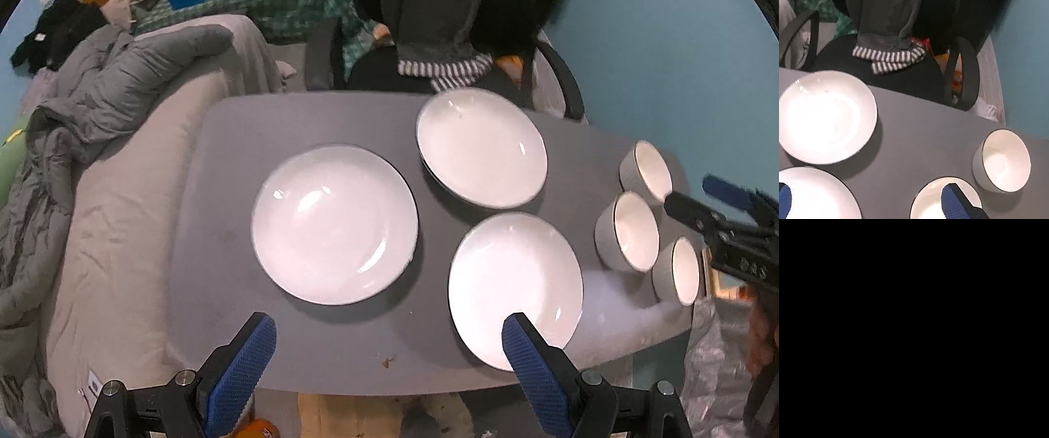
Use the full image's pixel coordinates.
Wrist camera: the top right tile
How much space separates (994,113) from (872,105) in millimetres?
704

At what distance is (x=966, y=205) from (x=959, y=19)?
618 millimetres

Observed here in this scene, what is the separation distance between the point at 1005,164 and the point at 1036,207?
13.4 centimetres

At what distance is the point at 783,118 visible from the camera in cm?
28.9

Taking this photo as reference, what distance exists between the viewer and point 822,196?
0.262 m

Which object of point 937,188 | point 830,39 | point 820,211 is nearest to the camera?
point 820,211

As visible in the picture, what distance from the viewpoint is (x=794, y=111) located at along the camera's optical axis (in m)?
0.306

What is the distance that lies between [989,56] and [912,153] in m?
0.883

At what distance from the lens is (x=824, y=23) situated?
1.322 metres

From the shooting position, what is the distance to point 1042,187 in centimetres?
37.6

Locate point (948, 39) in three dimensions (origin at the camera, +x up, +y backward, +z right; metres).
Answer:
(0.238, -0.687, 0.124)

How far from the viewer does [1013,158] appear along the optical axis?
34.7cm

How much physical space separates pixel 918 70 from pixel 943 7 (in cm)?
23.5

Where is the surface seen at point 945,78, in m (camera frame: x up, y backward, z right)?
(0.106, -0.712, 0.109)

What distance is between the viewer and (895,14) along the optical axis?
621 millimetres

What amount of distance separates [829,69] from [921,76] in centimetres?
30.7

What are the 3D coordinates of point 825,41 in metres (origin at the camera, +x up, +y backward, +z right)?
(0.468, -1.255, -0.561)

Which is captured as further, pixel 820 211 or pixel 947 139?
pixel 947 139

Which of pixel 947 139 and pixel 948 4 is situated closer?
pixel 947 139

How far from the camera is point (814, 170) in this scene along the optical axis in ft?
0.881

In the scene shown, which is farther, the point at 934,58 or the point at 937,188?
the point at 934,58

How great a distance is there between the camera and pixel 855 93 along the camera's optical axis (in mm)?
347

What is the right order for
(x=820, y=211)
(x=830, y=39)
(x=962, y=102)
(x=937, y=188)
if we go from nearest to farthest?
(x=820, y=211), (x=937, y=188), (x=962, y=102), (x=830, y=39)
